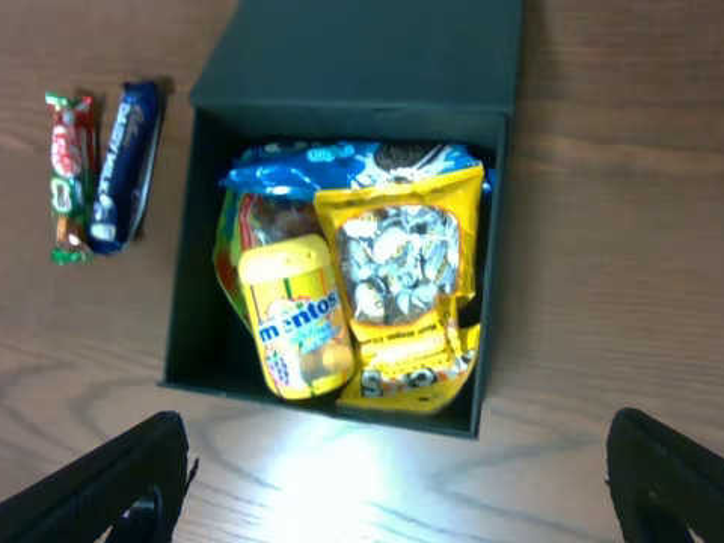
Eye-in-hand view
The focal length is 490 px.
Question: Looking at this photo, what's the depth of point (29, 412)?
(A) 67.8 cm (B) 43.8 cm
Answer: B

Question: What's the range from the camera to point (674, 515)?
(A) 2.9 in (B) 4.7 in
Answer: A

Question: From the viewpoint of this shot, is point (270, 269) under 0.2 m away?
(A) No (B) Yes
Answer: A

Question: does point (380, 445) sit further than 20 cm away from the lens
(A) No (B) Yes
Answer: B

